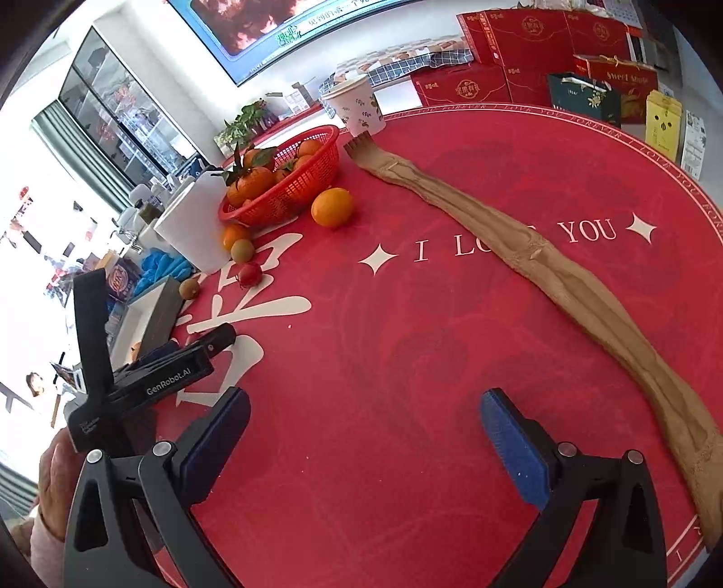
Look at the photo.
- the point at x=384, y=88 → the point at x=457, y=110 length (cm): 128
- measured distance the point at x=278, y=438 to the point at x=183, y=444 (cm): 9
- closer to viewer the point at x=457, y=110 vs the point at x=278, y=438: point at x=278, y=438
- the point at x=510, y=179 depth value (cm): 18
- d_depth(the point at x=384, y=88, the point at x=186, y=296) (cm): 87
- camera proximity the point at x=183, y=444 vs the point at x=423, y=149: point at x=183, y=444
